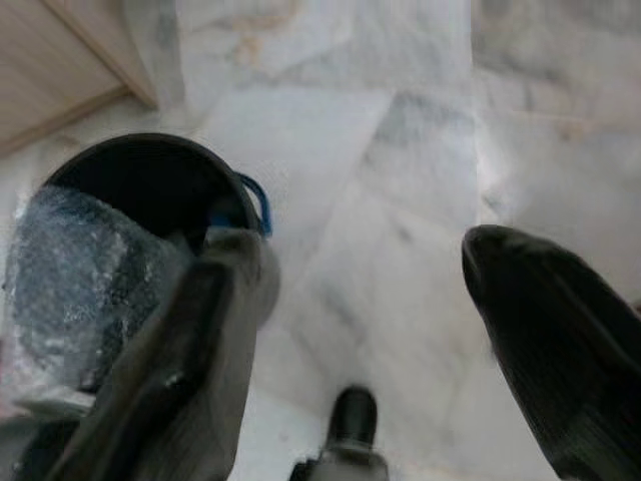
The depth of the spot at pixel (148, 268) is 49.7 cm.
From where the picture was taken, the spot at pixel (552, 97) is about 67.6 cm away.
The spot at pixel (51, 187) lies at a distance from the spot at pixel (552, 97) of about 73.5 cm.
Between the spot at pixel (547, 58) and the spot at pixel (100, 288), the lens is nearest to the spot at pixel (100, 288).
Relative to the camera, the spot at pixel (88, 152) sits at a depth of 46.7 cm.
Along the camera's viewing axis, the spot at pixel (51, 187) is 44.4 cm out.
